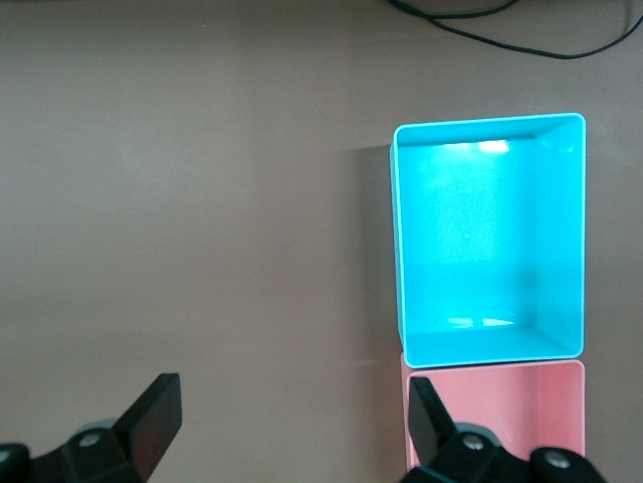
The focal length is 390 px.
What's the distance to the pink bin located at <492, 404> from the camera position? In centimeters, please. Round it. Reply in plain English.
62 cm, roughly.
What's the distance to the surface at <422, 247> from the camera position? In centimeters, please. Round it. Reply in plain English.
60 cm, roughly.
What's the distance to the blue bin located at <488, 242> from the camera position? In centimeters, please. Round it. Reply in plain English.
60 cm, roughly.
